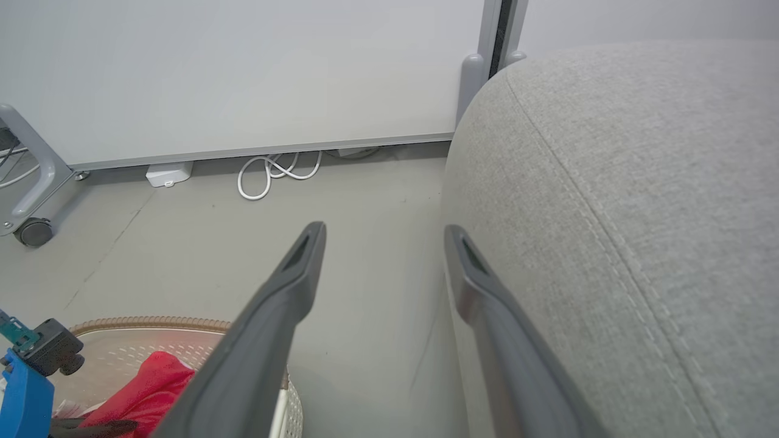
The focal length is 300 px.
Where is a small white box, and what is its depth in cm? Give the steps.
Position in the image: (166, 174)
Edges: (147, 177), (190, 173)
Size in the image = √((190 − 147)² + (177 − 173)²) = 43 px
Real size ≈ 9.7 cm
Depth = focal length × real size / size in the image = 300 × 9.7 / 43 = 67.7 cm
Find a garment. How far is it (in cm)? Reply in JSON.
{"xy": [142, 402], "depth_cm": 30.6}
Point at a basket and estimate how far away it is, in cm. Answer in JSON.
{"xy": [120, 339], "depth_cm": 32.2}
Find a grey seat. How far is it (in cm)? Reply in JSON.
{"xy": [612, 183], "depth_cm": 14.4}
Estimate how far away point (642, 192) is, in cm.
13.4
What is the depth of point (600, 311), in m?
0.120
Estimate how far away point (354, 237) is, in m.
0.570
